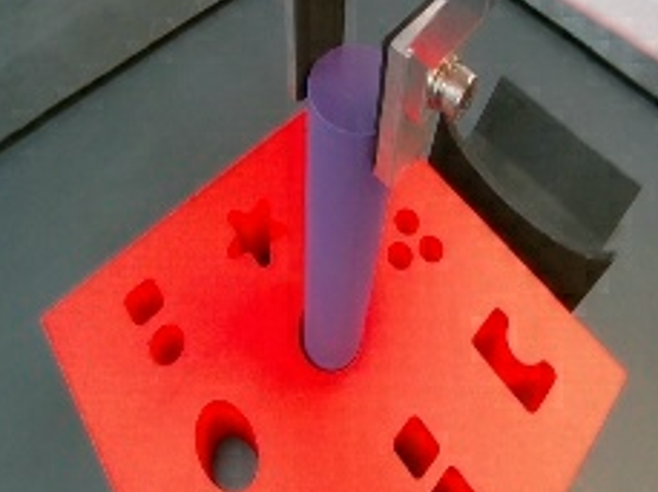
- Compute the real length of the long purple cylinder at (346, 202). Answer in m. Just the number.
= 0.128
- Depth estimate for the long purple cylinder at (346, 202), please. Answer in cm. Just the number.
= 15.6
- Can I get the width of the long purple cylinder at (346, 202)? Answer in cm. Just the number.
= 2.9
